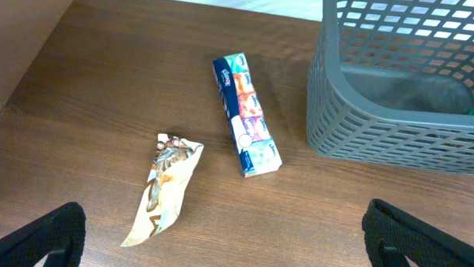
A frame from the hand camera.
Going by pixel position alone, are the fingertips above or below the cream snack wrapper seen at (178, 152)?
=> Below.
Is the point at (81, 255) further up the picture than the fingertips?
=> No.
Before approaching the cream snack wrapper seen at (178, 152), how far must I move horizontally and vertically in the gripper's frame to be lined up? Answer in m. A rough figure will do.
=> 0.11m to the left, 0.18m down.
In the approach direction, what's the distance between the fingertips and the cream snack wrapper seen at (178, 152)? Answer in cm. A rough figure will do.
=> 34cm.
